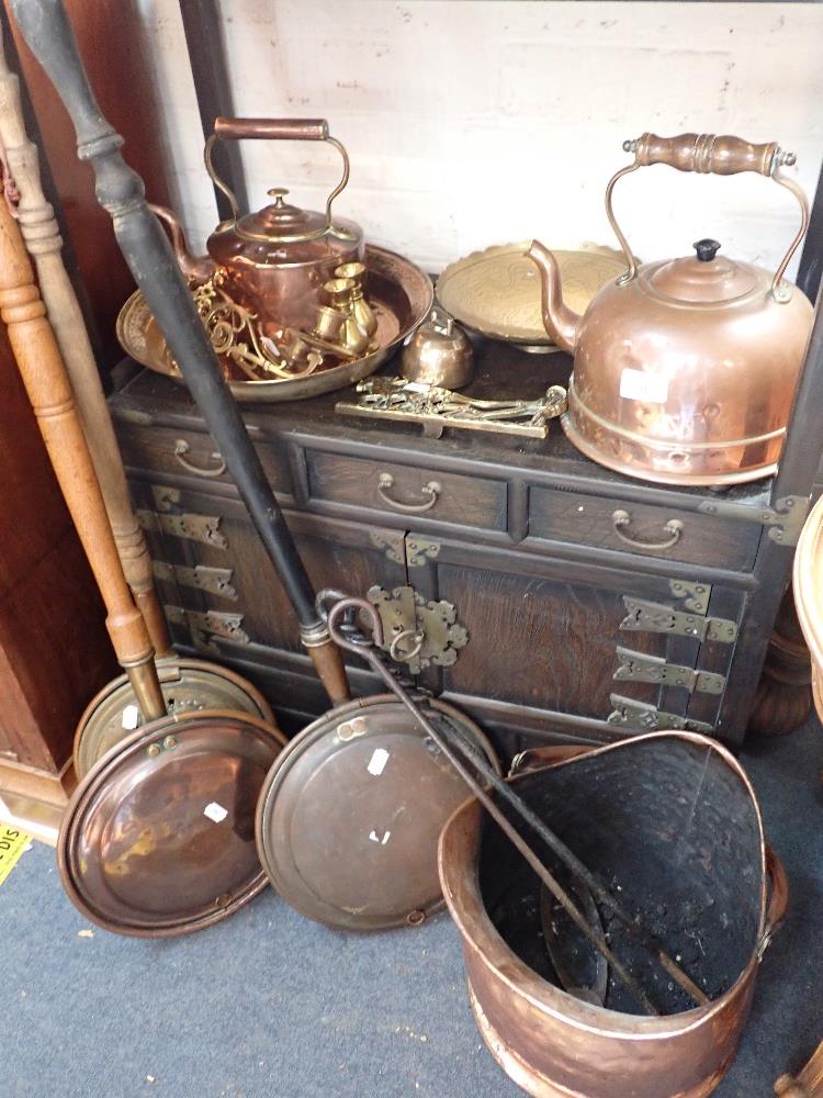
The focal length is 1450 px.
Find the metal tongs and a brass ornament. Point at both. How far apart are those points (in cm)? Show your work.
Metal tongs: at (519, 806), depth ≈ 149.5 cm
Brass ornament: at (453, 407), depth ≈ 151.6 cm
Gap across the image ≈ 41.7 cm
Depth gap = 151.6 - 149.5 = 2.1 cm
Total distance = sqrt(gap across the image^2 + depth gap^2) = sqrt(41.7^2 + 2.1^2) = 41.8 cm
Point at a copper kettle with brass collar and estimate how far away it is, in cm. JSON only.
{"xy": [686, 344], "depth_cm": 136.1}
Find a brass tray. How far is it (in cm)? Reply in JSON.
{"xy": [385, 299], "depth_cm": 169.8}
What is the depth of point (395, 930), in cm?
168.5
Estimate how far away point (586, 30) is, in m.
1.590
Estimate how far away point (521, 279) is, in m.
1.687
